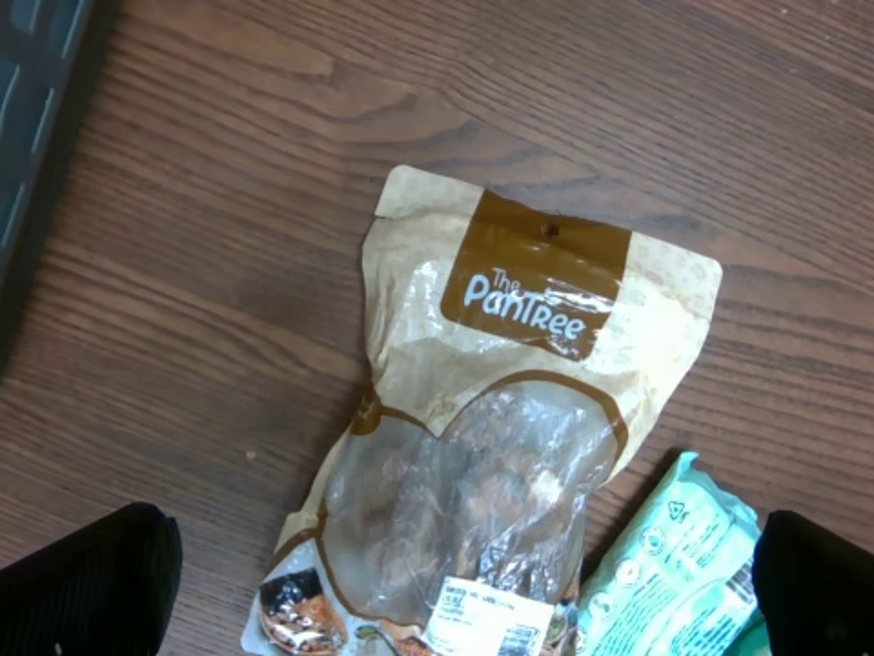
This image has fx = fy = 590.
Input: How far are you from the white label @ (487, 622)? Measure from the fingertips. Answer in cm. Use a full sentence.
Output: From the fingertips, the distance to the white label @ (487, 622) comes to 17.8cm.
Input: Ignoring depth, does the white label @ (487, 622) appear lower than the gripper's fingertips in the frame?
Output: Yes.
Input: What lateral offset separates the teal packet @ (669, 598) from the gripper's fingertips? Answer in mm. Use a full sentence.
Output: Taken left-right from the claw, the teal packet @ (669, 598) is located 97mm right.
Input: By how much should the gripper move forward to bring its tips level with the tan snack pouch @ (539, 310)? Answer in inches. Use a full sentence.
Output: The approach depth from the fingertips to the tan snack pouch @ (539, 310) is about 6.2in.
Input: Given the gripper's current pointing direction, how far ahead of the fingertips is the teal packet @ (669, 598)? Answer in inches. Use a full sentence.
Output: The approach-axis offset between the TCP and the teal packet @ (669, 598) is 4.6in.
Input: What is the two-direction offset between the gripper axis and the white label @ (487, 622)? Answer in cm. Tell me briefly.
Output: The gripper should go 1.2cm right and 14.8cm down.
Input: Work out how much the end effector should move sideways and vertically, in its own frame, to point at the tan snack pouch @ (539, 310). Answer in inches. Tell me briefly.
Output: Go 1.4in right and 1.2in down.
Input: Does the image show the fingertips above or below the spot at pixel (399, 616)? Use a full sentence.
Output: In the image, the fingertips are above the spot at pixel (399, 616).
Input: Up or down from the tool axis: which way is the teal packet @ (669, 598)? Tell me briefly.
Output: It's down.
